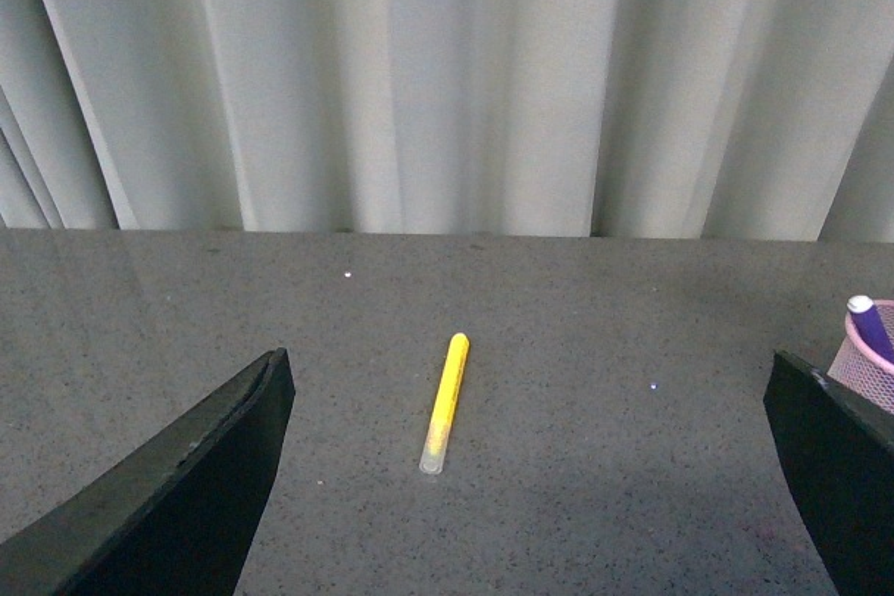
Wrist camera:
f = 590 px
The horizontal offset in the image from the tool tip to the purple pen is 25.6 centimeters right.
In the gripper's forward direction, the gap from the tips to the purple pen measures 24.0 centimeters.
